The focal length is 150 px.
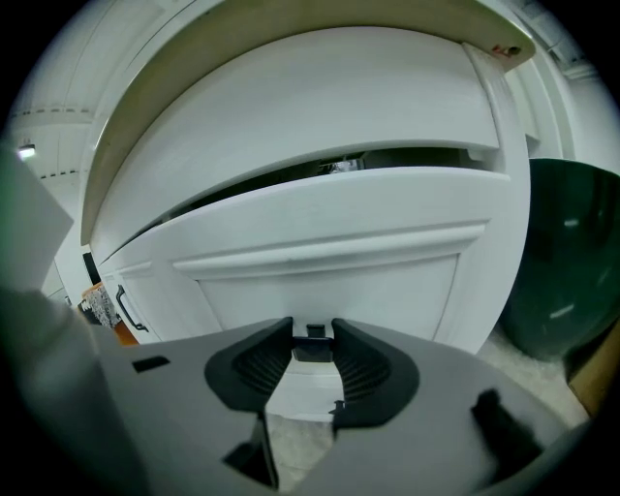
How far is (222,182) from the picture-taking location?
7.7 centimetres

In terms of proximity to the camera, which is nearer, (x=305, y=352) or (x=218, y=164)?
(x=218, y=164)

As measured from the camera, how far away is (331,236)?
7.8cm

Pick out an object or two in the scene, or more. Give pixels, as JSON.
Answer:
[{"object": "small black drawer handle", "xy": [312, 349]}]

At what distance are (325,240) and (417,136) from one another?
7.6 cm

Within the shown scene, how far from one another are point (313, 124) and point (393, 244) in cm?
7.4

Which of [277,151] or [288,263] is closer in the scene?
[277,151]

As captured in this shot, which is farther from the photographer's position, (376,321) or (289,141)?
(376,321)

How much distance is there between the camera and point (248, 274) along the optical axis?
10.0 cm

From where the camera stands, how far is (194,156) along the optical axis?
7.2 centimetres

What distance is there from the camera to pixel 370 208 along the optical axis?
0.230 feet

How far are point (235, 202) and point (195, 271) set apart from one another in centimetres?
7.5

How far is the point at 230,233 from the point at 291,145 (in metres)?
0.066

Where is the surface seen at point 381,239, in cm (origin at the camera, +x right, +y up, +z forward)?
(3.6, 0.4, 7.2)

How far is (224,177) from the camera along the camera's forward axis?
7.5 centimetres

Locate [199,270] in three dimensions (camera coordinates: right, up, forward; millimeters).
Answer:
(-93, -19, 103)

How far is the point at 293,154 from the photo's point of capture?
0.221 ft

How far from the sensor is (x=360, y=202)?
7.0 centimetres
